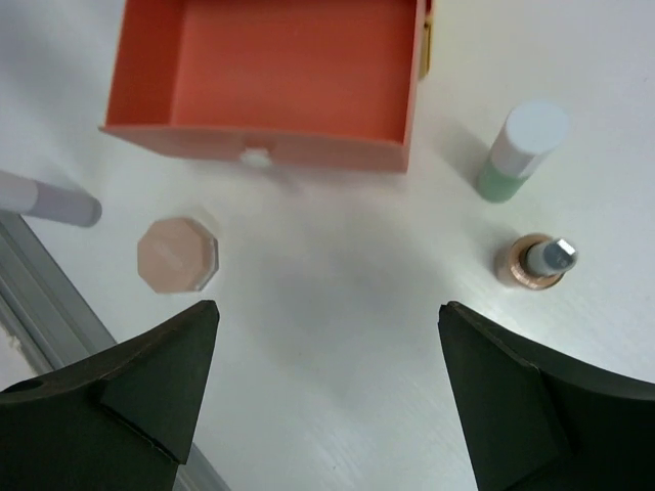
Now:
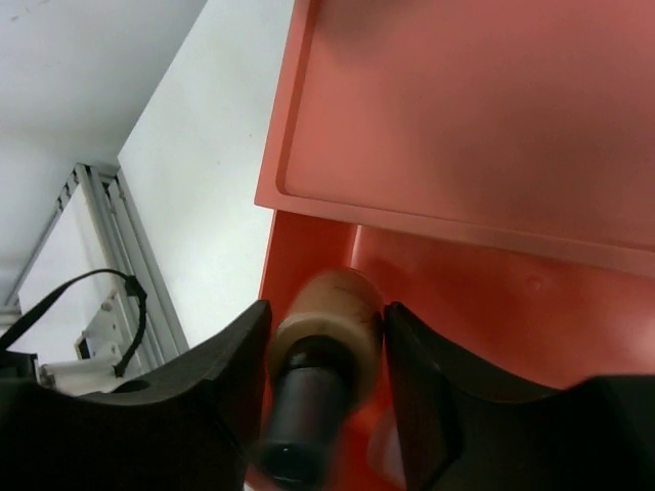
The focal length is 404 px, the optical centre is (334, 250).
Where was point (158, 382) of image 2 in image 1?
on the gripper
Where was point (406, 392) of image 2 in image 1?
on the gripper
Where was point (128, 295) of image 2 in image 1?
out of view
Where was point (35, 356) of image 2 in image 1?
out of view
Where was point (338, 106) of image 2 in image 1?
out of view
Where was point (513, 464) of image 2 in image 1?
on the gripper
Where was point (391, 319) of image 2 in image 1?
on the gripper
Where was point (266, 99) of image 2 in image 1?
out of view
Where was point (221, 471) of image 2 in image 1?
on the gripper
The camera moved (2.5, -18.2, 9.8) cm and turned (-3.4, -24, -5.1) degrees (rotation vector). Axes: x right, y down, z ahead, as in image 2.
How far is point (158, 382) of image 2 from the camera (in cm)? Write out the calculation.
In image 1: it moves with the camera, so can't triangulate
Depth ~ 7.6 cm
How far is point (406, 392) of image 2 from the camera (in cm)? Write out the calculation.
In image 1: it moves with the camera, so can't triangulate
Depth ~ 10.6 cm
